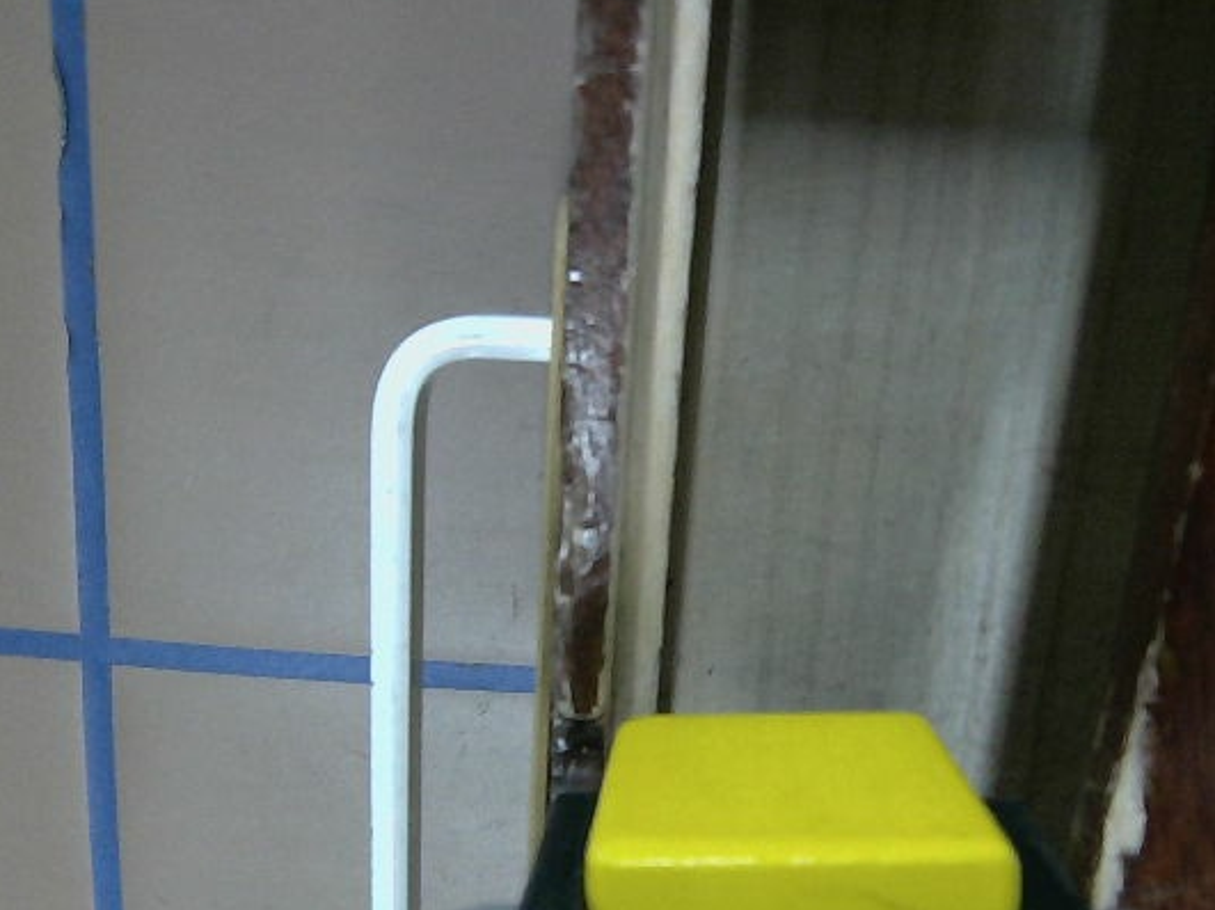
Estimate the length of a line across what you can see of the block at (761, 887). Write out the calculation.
True size ≈ 5.1 cm
Edges: (586, 887), (1019, 887)
Size in pixels = 1019 - 586 = 433 px
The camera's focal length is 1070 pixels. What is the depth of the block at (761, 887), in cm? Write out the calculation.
Depth = focal length * true size / size in pixels = 1070 * 5.1 / 433 = 12.6 cm
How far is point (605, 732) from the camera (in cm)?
16.8
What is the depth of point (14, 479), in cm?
35.1
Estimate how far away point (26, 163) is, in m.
0.327
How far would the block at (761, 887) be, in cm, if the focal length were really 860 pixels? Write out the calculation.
Depth = focal length * true size / size in pixels = 860 * 5.1 / 433 = 10.1 cm
